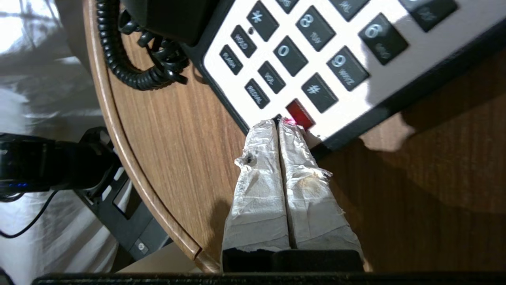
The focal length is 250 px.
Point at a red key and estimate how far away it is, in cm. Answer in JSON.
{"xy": [299, 114], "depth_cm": 11.6}
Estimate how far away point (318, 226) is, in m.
0.075
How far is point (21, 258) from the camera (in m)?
0.719
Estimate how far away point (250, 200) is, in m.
0.083
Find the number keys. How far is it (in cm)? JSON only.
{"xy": [290, 55], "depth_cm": 10.7}
